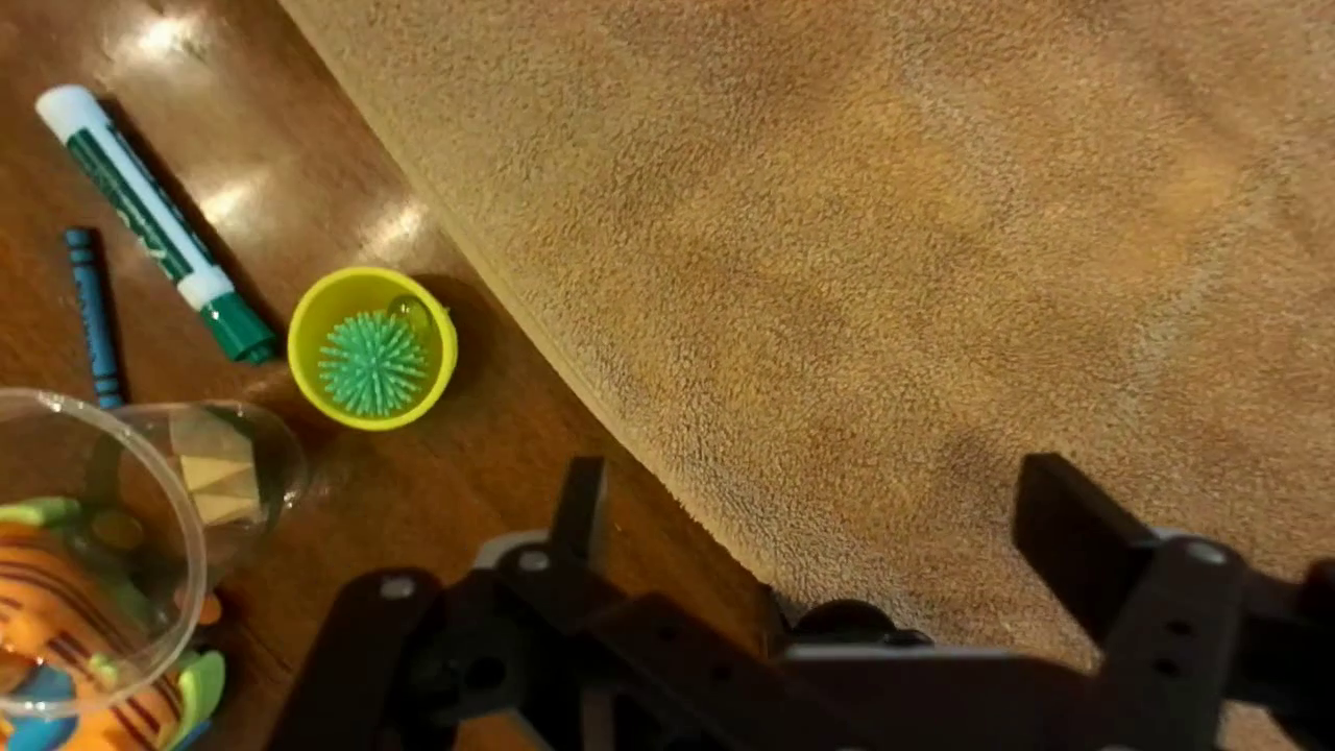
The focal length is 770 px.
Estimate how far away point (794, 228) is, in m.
0.291
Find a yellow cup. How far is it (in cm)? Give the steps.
Location: (359, 290)
Edge pixels: (326, 414), (414, 281)
Apparent size = sqrt((414 - 326)^2 + (414 - 281)^2) = 159 px
Actual size: about 5.8 cm
Distance = focal length * actual size / apparent size = 770 * 5.8 / 159 = 28.1 cm
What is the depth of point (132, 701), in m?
0.284
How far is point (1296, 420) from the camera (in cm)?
29.8
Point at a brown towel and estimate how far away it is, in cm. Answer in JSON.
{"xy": [897, 241], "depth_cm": 29.2}
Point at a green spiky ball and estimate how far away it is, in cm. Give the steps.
Location: (372, 366)
Edge pixels: (319, 364), (426, 364)
Apparent size = 426 - 319 = 107 px
Actual size: about 3.6 cm
Distance = focal length * actual size / apparent size = 770 * 3.6 / 107 = 25.9 cm
